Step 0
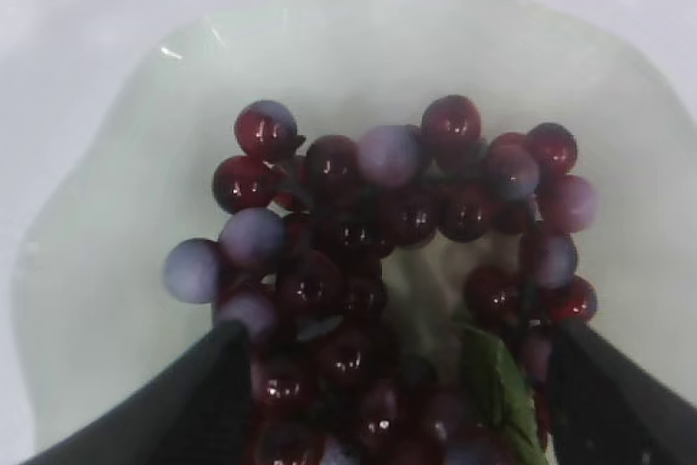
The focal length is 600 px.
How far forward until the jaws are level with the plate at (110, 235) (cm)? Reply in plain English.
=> Estimated 9.2 cm.
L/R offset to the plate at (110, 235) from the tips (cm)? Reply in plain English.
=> Probably 10.2 cm to the left.
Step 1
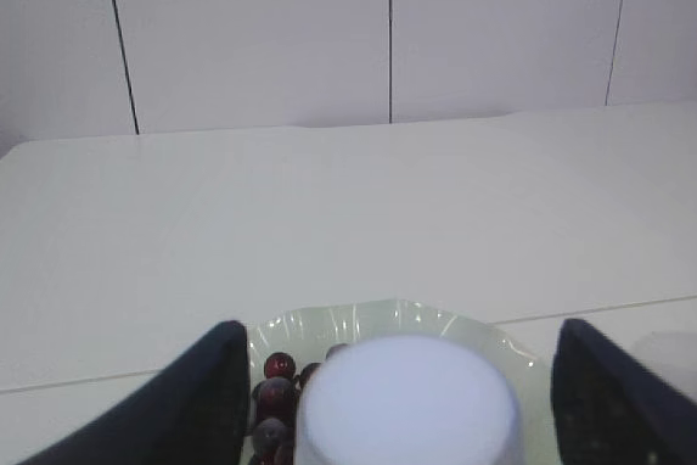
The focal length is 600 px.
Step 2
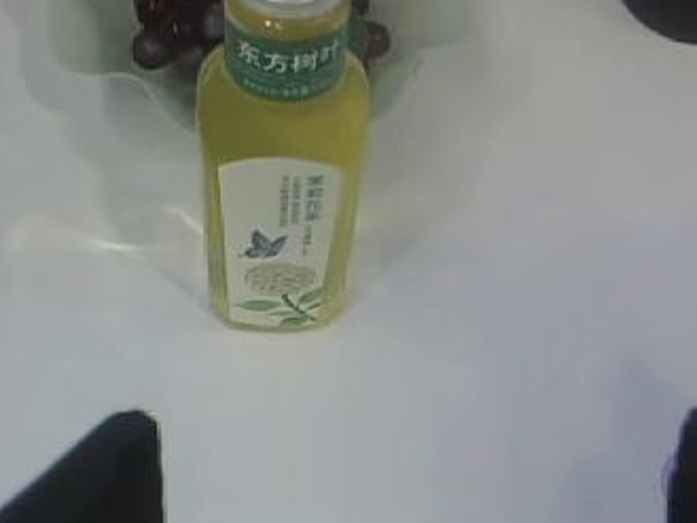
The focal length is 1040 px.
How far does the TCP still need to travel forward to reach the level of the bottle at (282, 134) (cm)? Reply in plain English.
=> Close to 23.5 cm.
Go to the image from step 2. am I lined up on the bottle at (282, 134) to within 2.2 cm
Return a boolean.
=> False
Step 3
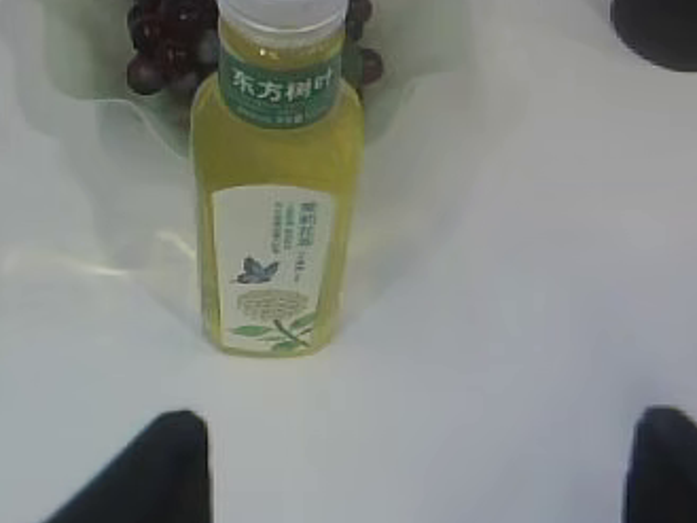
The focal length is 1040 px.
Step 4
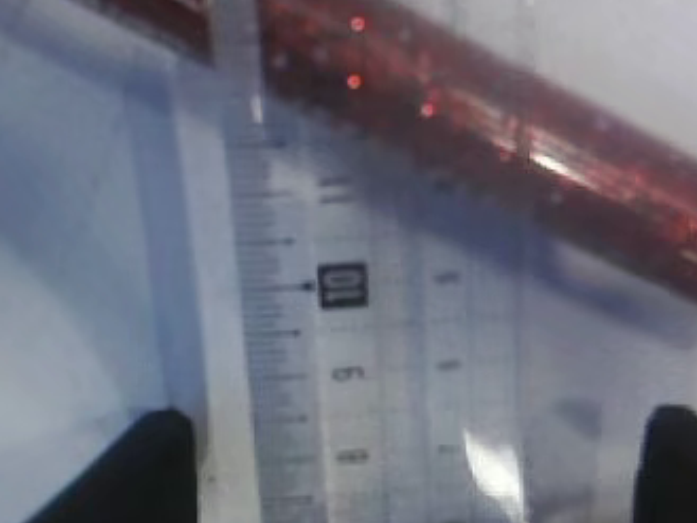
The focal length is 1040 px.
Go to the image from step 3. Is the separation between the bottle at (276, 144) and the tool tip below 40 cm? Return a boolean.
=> True
